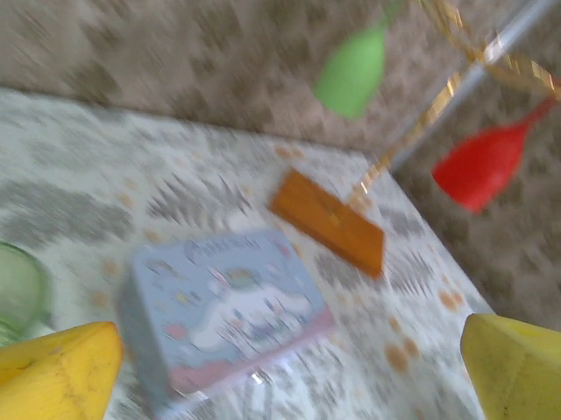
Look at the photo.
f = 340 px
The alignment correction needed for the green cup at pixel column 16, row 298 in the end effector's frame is 0.18 m left and 0.08 m down.
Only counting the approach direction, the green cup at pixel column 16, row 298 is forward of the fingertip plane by 0.10 m.
